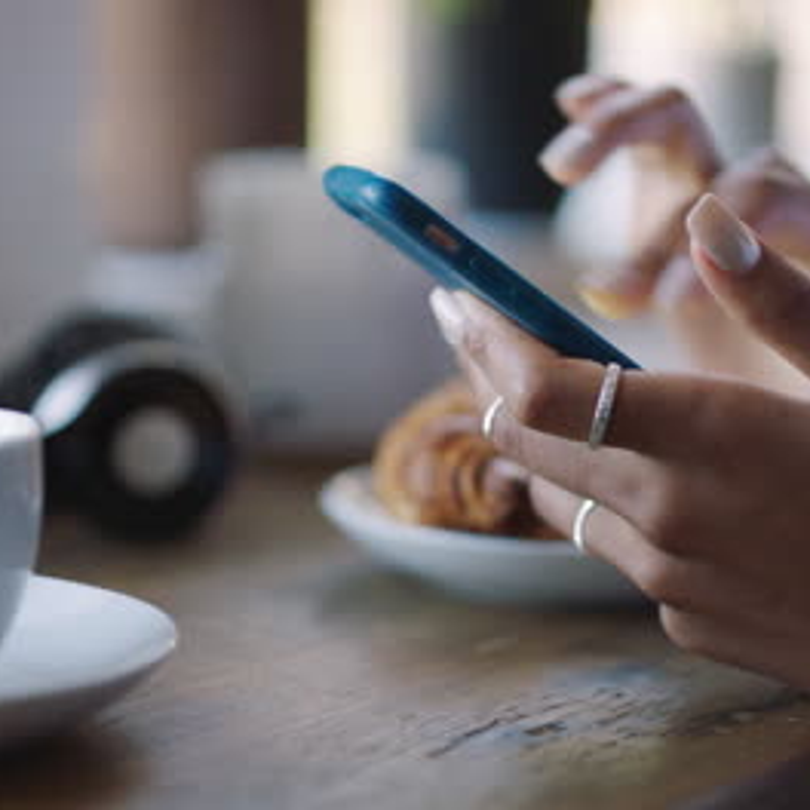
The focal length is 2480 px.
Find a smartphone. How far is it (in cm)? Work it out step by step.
Position in the image: (464, 262)
Edges: (326, 173), (636, 366)
Size in the image = sqrt((636 - 326)^2 + (366 - 173)^2) = 365 px
Real size ≈ 10.7 cm
Distance = focal length * real size / size in the image = 2480 * 10.7 / 365 = 72.7 cm
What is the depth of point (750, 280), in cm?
73.1
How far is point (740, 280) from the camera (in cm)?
73.0
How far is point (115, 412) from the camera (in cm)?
99.3
